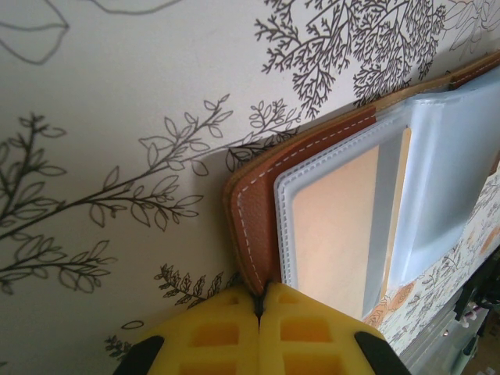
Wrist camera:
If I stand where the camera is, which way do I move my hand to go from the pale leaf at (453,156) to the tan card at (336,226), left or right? Left.
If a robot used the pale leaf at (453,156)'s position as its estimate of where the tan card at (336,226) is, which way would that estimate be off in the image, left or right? Right.
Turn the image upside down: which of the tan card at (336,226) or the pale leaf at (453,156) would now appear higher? The tan card.
